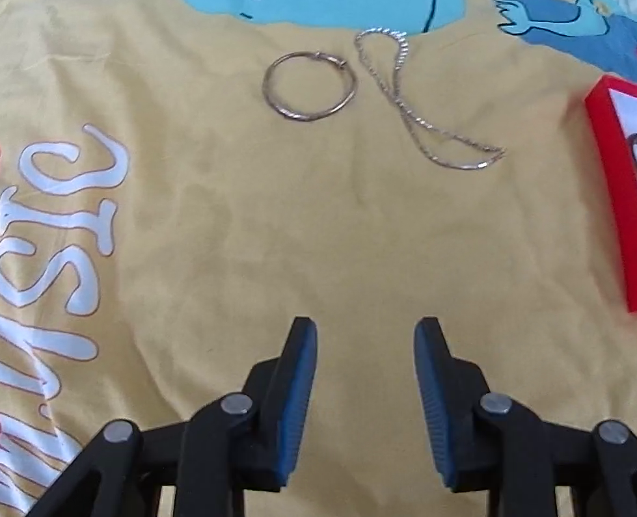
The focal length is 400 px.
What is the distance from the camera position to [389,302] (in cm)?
23.2

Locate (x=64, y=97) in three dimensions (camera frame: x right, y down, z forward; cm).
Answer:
(-22.3, -12.9, 27.1)

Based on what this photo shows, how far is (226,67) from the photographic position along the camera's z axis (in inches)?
11.53

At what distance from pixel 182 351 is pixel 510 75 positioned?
13.12 inches

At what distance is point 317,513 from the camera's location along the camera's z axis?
0.183 m

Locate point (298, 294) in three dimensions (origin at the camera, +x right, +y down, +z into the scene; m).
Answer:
(-0.012, 0.021, 0.233)

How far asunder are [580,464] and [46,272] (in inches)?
11.06

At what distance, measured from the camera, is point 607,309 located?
0.224m

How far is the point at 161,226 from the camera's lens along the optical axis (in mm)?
246

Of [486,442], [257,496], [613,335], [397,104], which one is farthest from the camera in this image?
[397,104]

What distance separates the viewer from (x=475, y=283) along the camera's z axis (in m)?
0.235

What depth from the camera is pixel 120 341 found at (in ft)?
0.691

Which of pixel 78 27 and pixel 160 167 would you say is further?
pixel 78 27

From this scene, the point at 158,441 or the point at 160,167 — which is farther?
the point at 160,167

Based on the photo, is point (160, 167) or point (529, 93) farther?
point (529, 93)

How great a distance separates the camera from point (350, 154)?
0.266 metres

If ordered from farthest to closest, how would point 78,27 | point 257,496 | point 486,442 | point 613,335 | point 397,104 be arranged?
point 78,27 > point 397,104 > point 613,335 > point 257,496 > point 486,442

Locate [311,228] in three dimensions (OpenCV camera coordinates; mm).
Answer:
(-4, -19, 249)

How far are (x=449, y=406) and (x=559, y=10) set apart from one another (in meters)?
0.485

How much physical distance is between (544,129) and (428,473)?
270 mm

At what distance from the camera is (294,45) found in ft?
0.986

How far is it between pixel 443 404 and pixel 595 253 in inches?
9.27
